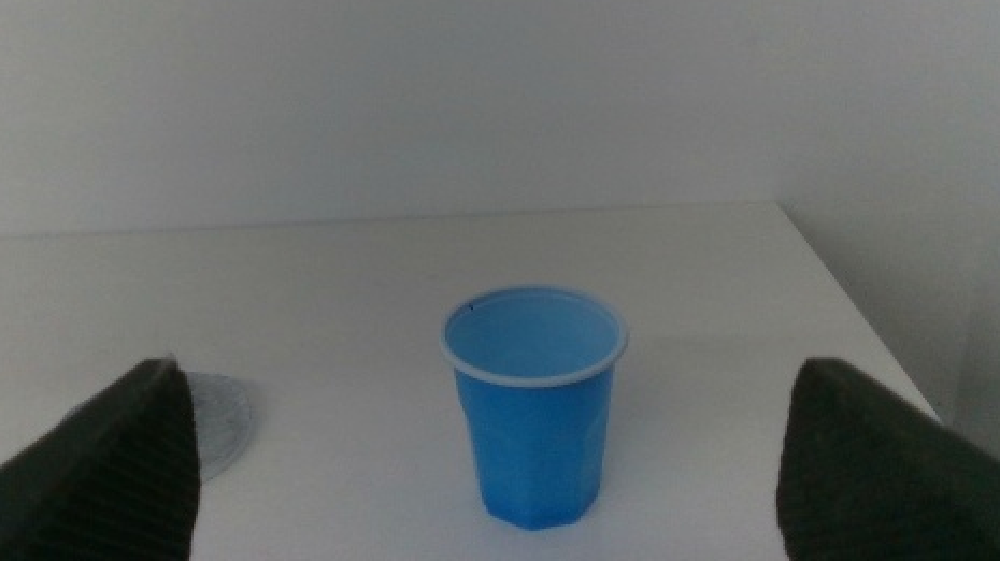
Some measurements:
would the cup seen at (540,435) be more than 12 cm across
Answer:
Nope.
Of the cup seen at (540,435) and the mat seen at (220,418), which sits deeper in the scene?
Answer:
The mat.
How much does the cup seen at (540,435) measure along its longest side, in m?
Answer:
0.092 m.
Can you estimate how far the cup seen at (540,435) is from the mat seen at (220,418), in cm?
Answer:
16.8 cm.
